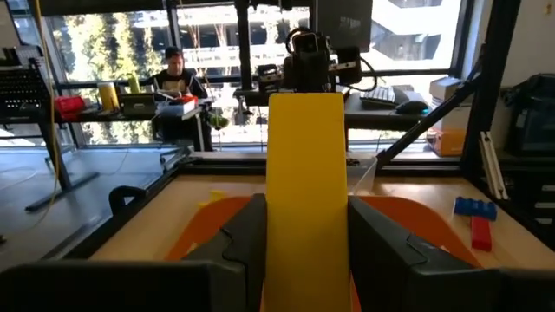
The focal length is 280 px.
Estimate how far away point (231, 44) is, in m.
3.343
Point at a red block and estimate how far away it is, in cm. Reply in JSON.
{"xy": [480, 224], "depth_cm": 47.5}
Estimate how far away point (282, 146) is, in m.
0.102
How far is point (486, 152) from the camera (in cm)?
62.2
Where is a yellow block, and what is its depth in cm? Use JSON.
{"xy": [307, 252], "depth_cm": 9.5}
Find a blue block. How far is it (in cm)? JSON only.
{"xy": [471, 207], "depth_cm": 51.2}
